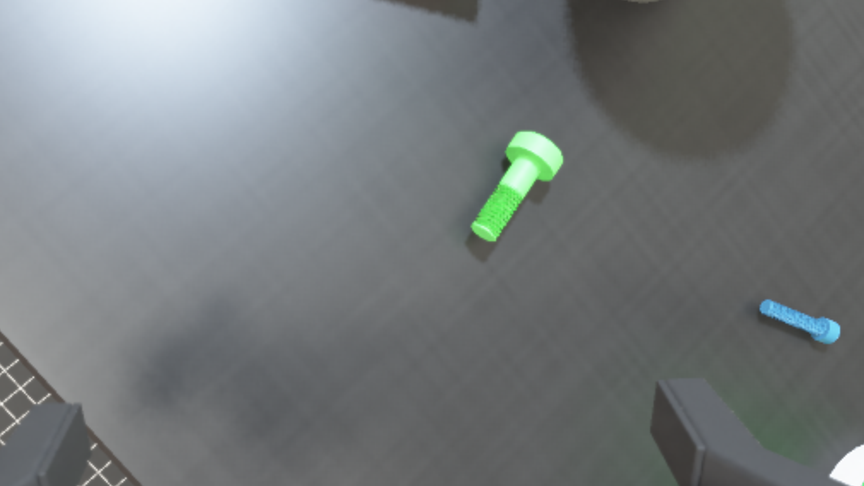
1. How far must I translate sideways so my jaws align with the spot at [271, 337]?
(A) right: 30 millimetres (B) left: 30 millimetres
(B)
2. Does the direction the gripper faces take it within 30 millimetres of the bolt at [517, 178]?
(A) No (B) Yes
(A)
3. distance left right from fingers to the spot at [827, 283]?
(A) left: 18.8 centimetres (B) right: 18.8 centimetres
(B)
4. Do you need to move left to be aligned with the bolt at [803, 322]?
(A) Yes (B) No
(B)
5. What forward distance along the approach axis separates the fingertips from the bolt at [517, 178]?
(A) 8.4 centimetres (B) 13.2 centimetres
(B)
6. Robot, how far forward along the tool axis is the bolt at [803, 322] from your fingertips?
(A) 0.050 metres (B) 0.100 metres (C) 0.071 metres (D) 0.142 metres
(D)
